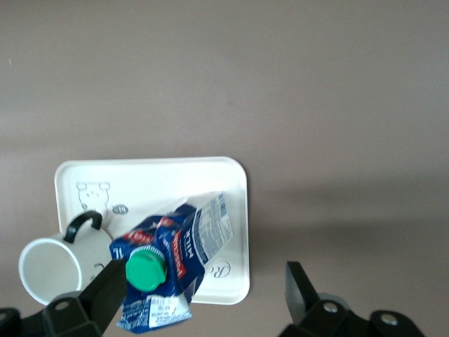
If the cup were pushed directly toward the centre of the photo, which way would it move in the image, right or left? Answer in JSON. -> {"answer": "right"}
Suppose a robot must pull the cup, not push it, so it ends up further off-centre in the image. Which side of the cup should the gripper hold, right or left? Answer in JSON. -> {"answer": "left"}
In which direction, right or left, would the black loop handle travel across the frame if it were taken away from the middle? Answer in JSON. -> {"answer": "left"}
If the camera swivels sideways, in which direction, left or right, does the black loop handle get centred before it is lost? Answer in JSON. -> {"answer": "left"}
Scanning the photo bottom row first and moving up, which gets encountered later, the black loop handle or the cup? Answer in JSON. -> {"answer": "the black loop handle"}
